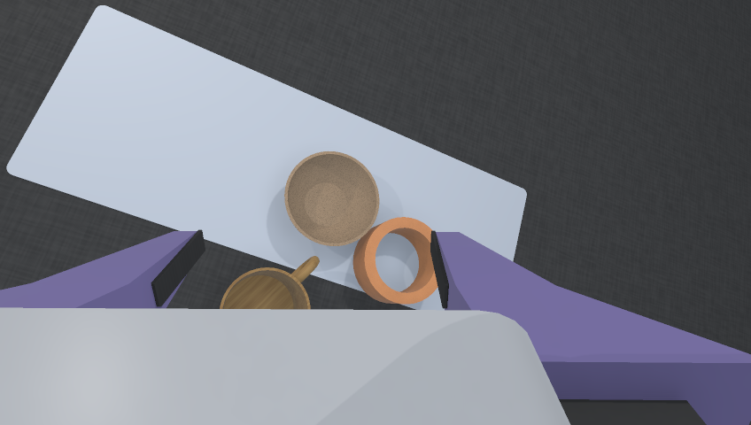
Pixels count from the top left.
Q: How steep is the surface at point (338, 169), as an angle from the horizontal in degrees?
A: 53
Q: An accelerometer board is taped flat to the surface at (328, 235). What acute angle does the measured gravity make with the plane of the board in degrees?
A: 38
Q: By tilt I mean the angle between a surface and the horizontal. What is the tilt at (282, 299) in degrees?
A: 0
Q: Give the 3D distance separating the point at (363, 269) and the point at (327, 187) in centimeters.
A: 11.5
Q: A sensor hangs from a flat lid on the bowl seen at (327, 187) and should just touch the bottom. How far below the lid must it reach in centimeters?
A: 3.8
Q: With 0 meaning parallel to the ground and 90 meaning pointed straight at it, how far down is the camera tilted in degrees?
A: 69
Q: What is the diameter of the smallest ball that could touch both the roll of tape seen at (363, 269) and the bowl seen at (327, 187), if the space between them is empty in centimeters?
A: 0.4
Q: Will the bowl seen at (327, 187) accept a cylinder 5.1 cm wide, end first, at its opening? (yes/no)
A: Yes.
